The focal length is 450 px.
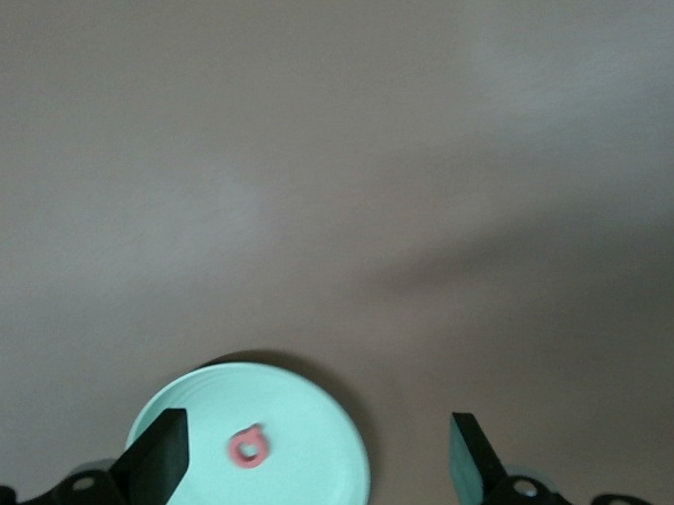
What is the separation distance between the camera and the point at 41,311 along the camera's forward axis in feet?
1.230

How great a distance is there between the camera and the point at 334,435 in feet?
1.199

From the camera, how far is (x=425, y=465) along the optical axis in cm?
37.4

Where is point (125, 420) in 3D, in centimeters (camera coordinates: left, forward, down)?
(18.4, 38.4, 14.6)

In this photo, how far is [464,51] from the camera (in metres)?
0.330

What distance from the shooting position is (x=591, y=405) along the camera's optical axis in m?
0.360

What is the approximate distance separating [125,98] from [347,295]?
0.230m

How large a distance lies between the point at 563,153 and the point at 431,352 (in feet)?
0.612

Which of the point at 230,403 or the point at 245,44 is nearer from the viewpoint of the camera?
the point at 245,44

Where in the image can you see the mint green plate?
[323,447]

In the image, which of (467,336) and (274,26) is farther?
(467,336)

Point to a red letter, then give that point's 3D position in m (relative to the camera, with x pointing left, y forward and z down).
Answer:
(249, 449), at (0.075, 0.376, 0.169)

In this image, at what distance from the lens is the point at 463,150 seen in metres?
0.340

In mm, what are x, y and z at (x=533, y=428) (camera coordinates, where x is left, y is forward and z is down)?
(-166, 365, 149)

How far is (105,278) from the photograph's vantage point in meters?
0.368

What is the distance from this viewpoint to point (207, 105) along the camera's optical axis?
346mm

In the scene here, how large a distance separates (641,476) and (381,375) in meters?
0.241

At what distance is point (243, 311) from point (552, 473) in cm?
29.7
